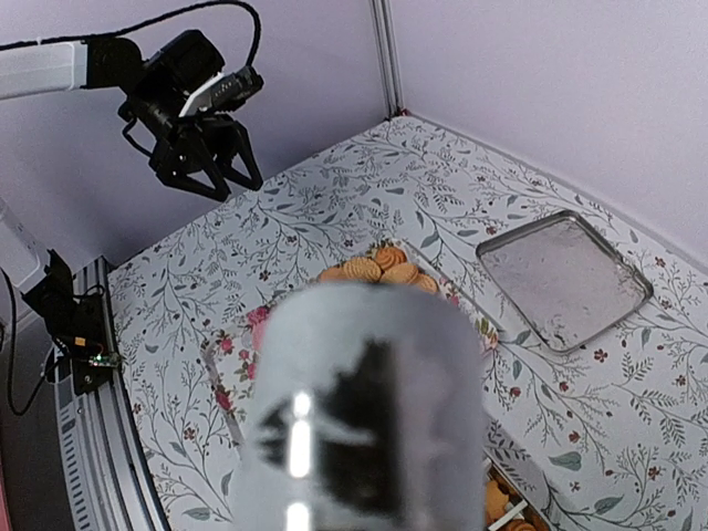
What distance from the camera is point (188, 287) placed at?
20.89 inches

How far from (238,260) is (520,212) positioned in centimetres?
42.6

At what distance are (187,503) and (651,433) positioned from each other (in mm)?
475

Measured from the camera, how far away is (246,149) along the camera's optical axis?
411 mm

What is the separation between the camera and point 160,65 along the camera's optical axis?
0.359 metres

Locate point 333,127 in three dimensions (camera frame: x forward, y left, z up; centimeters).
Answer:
(79.7, 4.8, 30.0)

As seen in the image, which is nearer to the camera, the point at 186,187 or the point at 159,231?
the point at 186,187

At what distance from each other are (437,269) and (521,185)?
228mm

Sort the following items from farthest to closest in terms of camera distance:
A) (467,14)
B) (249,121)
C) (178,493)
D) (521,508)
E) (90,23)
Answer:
(249,121) → (467,14) → (90,23) → (178,493) → (521,508)

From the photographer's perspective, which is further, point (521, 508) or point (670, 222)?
point (670, 222)

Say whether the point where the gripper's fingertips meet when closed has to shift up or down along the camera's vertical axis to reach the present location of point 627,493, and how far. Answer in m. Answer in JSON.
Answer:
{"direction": "down", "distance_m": 0.160}

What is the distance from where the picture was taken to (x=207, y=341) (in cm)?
44.5

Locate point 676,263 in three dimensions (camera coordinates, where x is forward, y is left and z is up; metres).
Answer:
(0.393, -0.448, -0.001)

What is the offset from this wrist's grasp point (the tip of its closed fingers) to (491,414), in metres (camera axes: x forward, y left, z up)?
(0.237, -0.131, -0.094)

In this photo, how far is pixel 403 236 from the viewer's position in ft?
1.723

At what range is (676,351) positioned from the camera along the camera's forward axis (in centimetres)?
31.6

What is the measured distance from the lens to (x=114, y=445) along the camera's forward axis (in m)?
0.359

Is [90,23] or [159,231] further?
[159,231]

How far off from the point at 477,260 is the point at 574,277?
0.130m

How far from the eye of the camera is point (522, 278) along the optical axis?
1.424ft

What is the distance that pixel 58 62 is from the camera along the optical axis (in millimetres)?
272

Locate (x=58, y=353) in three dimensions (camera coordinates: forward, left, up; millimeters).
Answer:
(476, 490, -149)

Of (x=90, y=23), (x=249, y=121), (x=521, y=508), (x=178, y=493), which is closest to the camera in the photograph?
(x=521, y=508)

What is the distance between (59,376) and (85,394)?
0.087 m

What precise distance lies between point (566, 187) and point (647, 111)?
0.632 ft

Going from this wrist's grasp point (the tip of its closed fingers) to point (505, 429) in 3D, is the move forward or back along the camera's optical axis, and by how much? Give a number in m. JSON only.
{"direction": "forward", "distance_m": 0.223}

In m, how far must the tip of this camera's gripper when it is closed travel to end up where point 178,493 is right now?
0.346
